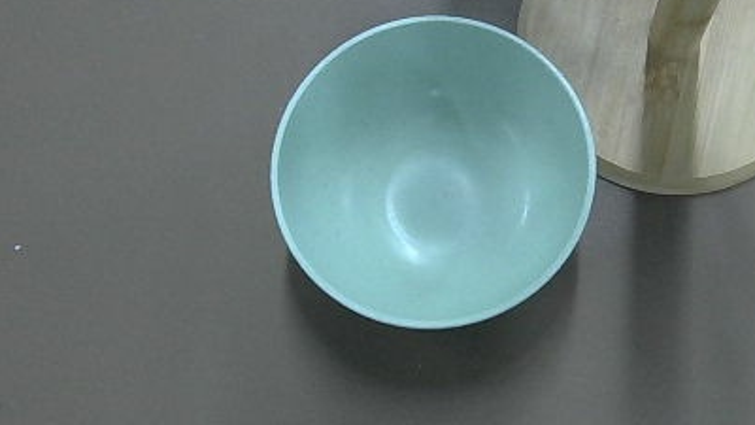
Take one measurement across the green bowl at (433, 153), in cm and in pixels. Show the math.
Physical size ~ 13.5 cm
Opposite edges: (319, 285), (546, 58)
Size in the image = sqrt((546 - 319)**2 + (285 - 58)**2) = 321 px
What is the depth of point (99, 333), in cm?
41.0
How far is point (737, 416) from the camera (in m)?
0.39
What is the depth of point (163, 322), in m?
0.41
